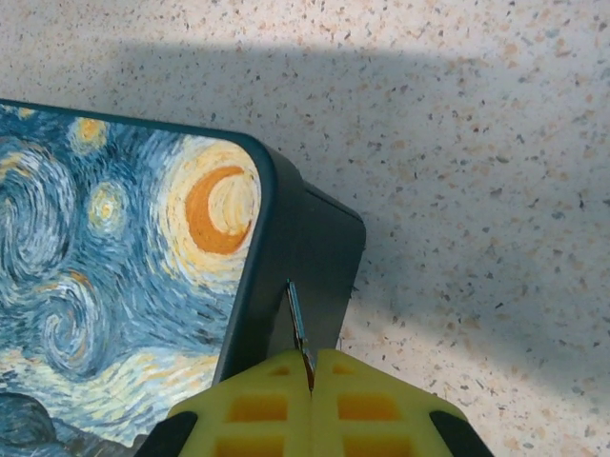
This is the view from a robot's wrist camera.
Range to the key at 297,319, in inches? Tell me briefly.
The key at 297,319 lies at roughly 3.6 in from the camera.
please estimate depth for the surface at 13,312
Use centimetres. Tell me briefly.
The surface at 13,312 sits 10.9 cm from the camera.
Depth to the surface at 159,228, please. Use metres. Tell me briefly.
From the viewpoint of this photo, the surface at 159,228 is 0.087 m away.
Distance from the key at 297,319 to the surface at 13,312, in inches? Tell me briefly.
Going straight from the surface at 13,312 to the key at 297,319 covers 3.4 in.
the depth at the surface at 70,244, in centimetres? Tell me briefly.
Along the camera's viewing axis, the surface at 70,244 is 10.1 cm out.
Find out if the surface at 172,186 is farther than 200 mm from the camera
no
